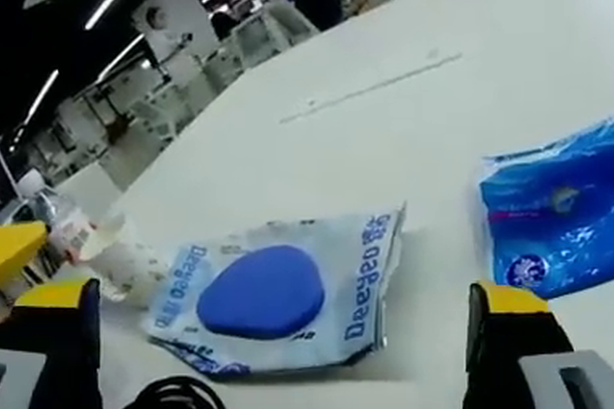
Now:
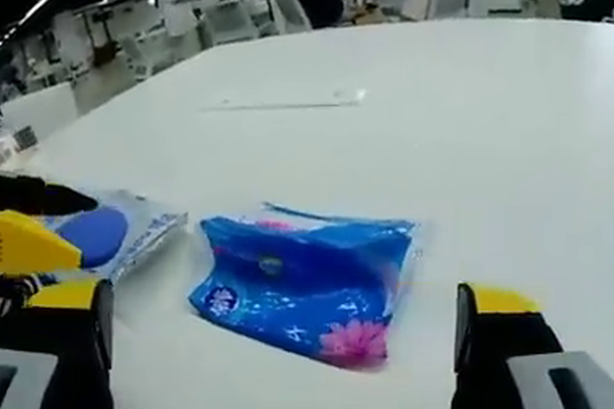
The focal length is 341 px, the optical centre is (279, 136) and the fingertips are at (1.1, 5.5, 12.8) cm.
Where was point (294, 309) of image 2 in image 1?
[604, 233]
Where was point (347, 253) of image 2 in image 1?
out of view
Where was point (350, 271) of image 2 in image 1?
out of view
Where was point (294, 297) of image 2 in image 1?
[594, 222]
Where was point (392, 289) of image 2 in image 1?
out of view
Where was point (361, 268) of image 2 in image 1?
out of view
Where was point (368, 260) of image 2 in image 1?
out of view
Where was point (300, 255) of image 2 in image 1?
[591, 170]
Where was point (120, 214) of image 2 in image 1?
[295, 251]
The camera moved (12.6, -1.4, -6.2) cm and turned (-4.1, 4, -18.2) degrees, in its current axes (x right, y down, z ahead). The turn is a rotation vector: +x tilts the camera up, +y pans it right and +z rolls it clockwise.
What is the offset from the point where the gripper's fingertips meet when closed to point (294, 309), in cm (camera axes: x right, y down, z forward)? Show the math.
Match in image 1: (604, 233)
Lens distortion: too large to triangulate
Depth: about 18.0 cm
Right of the camera: about 0.9 cm
Down from the camera: about 10.1 cm
Offset = (right, down, depth) - fingertips = (0.9, 10.1, 18.0) - (1.1, 5.5, 12.8) = (-0.2, 4.6, 5.2) cm
Would the fingertips close on that exact spot? no
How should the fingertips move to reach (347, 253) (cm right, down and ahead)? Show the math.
Match in image 1: out of view, so can't triangulate
Depth: about 18.0 cm
Right of the camera: about 3.8 cm
Down from the camera: about 6.5 cm
Offset = (right, down, depth) - fingertips = (3.8, 6.5, 18.0) - (1.1, 5.5, 12.8) = (2.7, 1.0, 5.2) cm
Would the fingertips close on that exact spot? no
